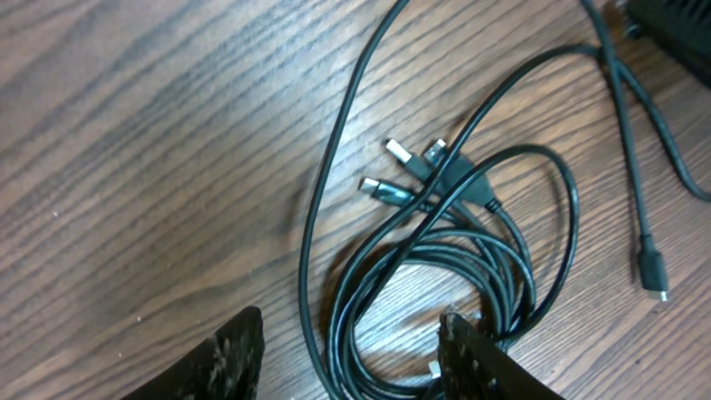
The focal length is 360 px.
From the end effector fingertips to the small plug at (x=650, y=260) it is 219 millimetres.
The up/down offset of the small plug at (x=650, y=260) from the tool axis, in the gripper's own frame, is 57 millimetres down.
